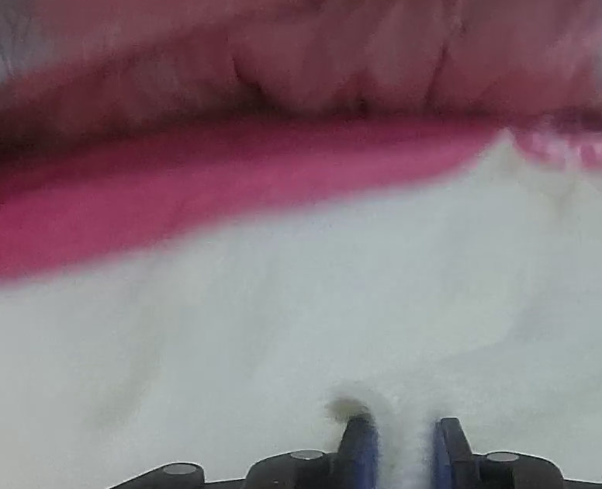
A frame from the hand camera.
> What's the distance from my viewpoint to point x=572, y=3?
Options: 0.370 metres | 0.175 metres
0.370 metres
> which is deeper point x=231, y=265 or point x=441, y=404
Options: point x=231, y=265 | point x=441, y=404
point x=231, y=265
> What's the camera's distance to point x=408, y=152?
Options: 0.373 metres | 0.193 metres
0.373 metres
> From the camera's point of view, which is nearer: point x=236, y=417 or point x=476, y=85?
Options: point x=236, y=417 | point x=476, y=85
point x=236, y=417
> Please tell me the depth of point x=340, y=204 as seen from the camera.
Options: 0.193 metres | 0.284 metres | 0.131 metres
0.284 metres
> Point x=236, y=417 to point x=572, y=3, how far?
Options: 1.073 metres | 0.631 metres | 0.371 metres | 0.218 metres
0.371 metres
